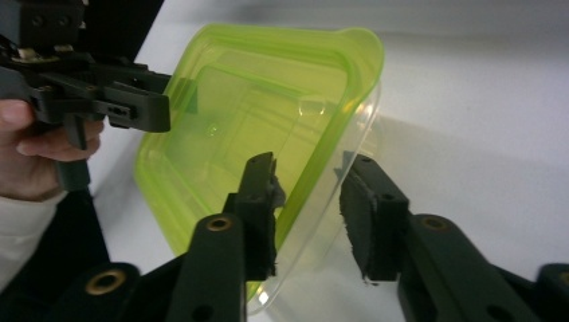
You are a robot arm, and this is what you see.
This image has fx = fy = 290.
| lens-to-spot at pixel (19, 142) distance | 20.0 centimetres. |
| the spot at pixel (239, 20) depth from viewpoint | 26.3 centimetres. |
| the spot at pixel (231, 16) range from camera | 27.6 centimetres. |
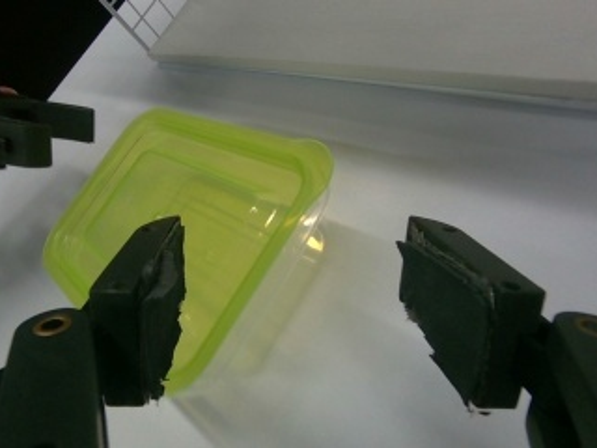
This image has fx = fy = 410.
| lens-to-spot at pixel (157, 105) distance | 33.3 centimetres. |
| the spot at pixel (180, 90) depth from viewpoint | 32.5 centimetres. |
| the spot at pixel (262, 90) range from camera | 27.4 centimetres. |
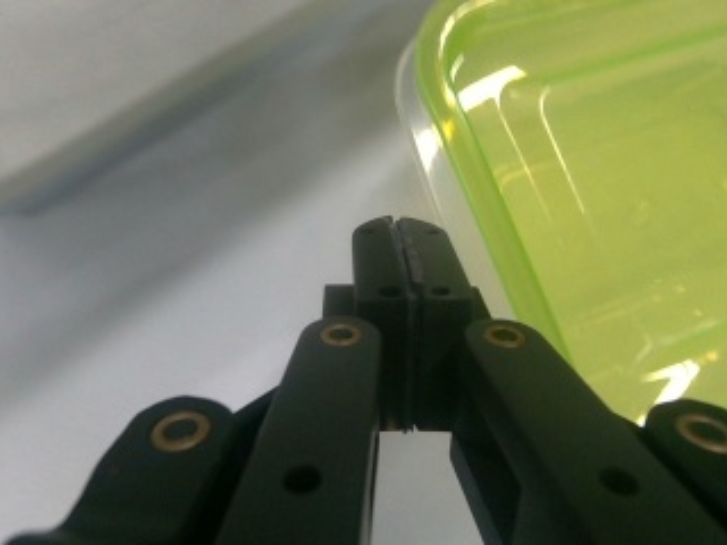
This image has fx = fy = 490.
| lens-to-spot at pixel (653, 284) distance | 16.4 centimetres. |
| the spot at pixel (385, 51) depth from viewpoint | 15.2 centimetres. |
| the spot at pixel (400, 114) range from camera | 15.0 centimetres. |
